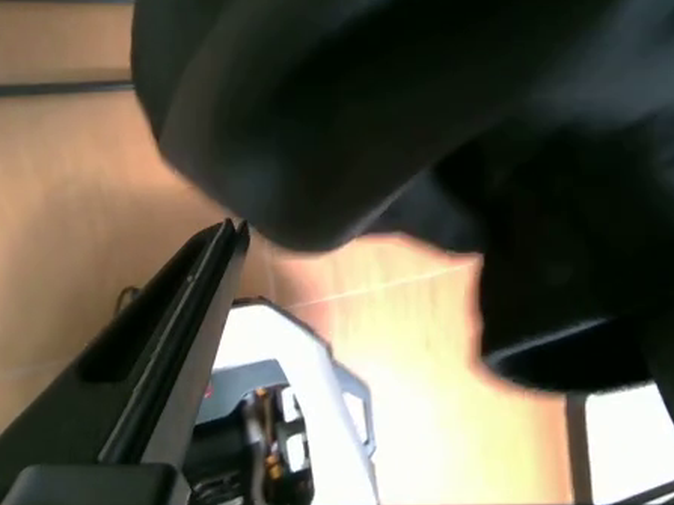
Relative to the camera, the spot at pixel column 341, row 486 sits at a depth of 0.90 m.
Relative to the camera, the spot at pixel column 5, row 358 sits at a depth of 0.98 m.
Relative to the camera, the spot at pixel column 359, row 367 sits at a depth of 1.22 m.
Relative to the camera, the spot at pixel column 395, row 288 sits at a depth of 1.25 m.
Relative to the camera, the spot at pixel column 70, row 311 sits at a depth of 1.01 m.
